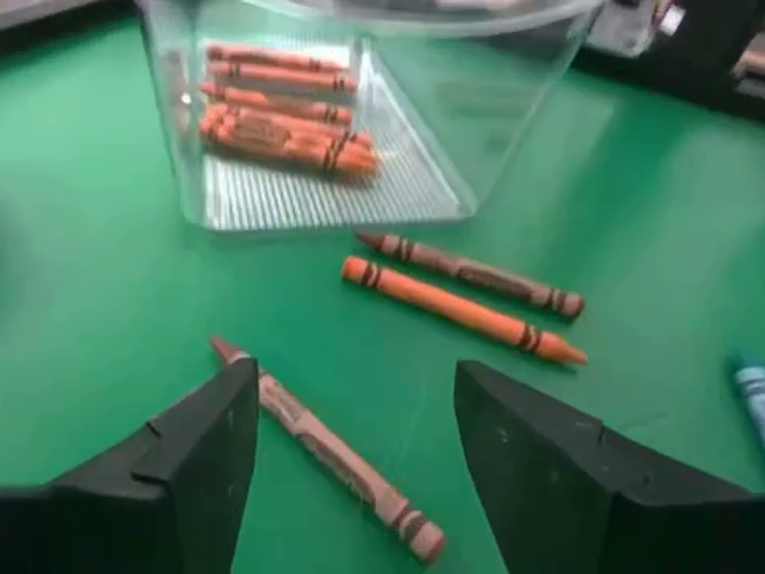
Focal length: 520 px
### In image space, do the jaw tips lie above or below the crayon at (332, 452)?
above

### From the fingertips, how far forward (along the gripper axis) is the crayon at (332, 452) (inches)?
0.9

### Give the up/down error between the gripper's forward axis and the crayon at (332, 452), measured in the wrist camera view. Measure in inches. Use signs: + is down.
1.4

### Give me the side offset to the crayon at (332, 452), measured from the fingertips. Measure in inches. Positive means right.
-0.2

